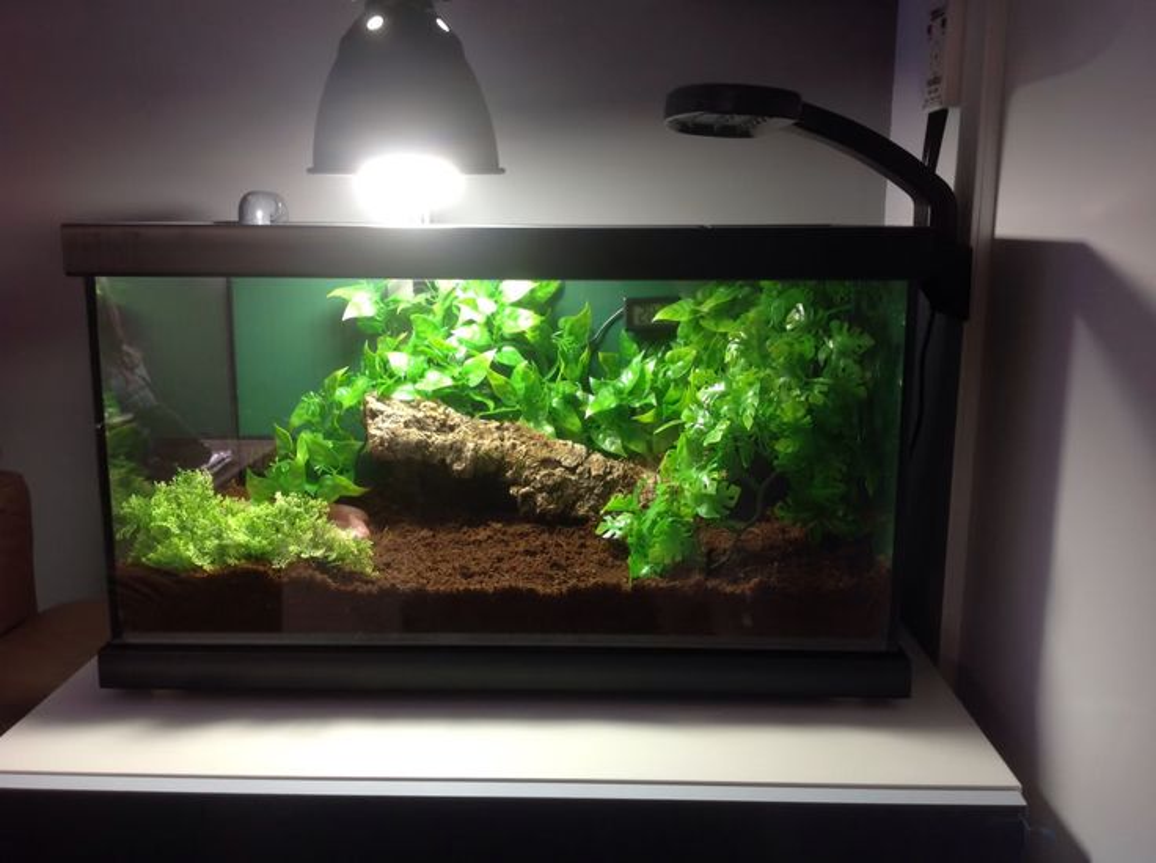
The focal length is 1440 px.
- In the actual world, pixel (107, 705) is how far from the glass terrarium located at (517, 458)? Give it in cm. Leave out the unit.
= 35.2
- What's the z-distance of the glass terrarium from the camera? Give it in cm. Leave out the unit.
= 109.2
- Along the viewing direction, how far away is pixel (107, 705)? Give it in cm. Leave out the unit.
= 105.8
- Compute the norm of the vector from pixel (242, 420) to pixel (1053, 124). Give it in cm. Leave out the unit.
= 59.7
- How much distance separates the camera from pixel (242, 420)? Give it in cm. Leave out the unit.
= 102.7
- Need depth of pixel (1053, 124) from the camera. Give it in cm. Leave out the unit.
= 96.6
